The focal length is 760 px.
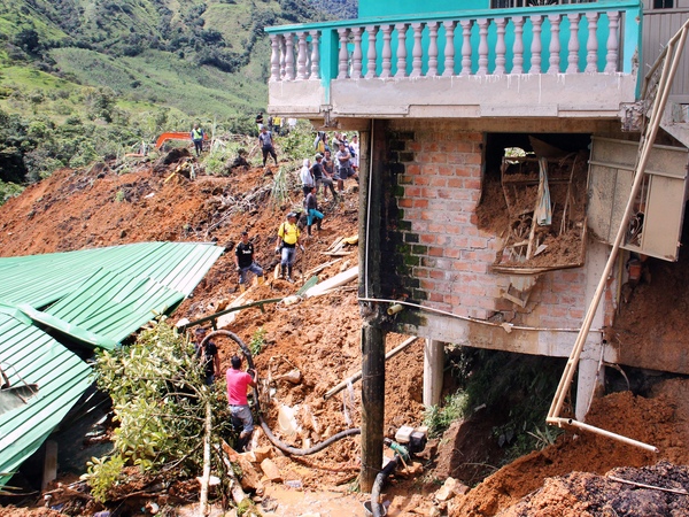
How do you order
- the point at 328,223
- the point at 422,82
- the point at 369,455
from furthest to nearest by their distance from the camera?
the point at 328,223 > the point at 369,455 > the point at 422,82

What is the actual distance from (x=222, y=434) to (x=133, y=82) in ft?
195

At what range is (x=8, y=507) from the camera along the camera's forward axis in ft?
22.0

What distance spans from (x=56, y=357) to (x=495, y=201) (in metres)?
5.72

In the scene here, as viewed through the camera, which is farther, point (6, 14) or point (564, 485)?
point (6, 14)

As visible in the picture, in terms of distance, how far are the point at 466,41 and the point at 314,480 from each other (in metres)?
5.58

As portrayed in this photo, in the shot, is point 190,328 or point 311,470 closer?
point 311,470

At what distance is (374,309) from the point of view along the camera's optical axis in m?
8.21

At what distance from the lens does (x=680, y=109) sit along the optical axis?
6.52 metres

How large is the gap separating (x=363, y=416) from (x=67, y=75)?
189 ft

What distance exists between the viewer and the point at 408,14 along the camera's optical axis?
7092mm

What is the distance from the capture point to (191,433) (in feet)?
29.4

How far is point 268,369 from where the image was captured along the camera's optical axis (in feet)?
37.2

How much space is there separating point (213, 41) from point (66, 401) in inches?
2900

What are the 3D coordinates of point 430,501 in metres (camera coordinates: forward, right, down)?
(8.42, 0.95, 2.71)

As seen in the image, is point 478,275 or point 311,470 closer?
point 478,275

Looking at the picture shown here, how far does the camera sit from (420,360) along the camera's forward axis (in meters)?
11.1

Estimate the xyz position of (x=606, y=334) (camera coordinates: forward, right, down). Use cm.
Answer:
(712, 249, 72)

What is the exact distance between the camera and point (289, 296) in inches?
528

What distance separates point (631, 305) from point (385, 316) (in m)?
2.52

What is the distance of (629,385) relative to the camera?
7286 mm

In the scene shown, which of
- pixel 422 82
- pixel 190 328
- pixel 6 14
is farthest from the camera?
pixel 6 14

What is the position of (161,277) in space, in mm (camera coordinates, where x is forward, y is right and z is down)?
(12323, -2959, 306)
